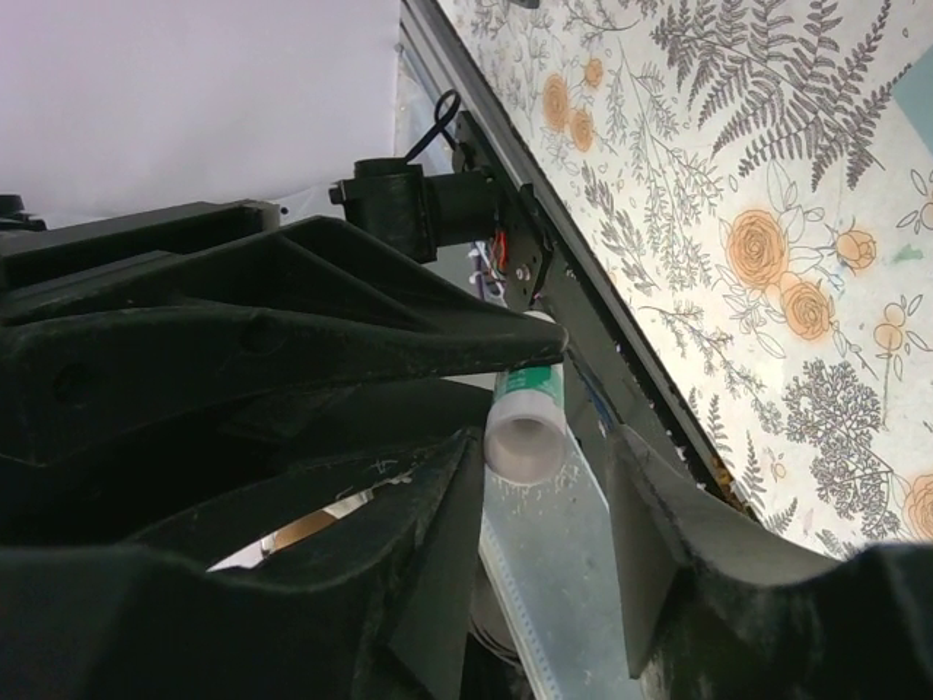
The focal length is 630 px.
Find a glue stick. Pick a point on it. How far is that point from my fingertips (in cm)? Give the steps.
Where the fingertips would meet: pixel (546, 435), depth ≈ 14.9 cm
Glue stick: pixel (524, 433), depth ≈ 14.4 cm
Forward = object depth - fingertip depth = 14.4 - 14.9 = -0.5 cm
Right of the fingertips ≈ -0.5 cm
Down from the fingertips ≈ -0.1 cm
Total distance = sqrt(forward^2 + right^2 + down^2) = sqrt((-0.5)^2 + (-0.5)^2 + (-0.1)^2) = 0.7 cm
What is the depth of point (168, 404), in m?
0.117
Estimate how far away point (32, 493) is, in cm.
11.1
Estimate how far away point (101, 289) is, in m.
0.113
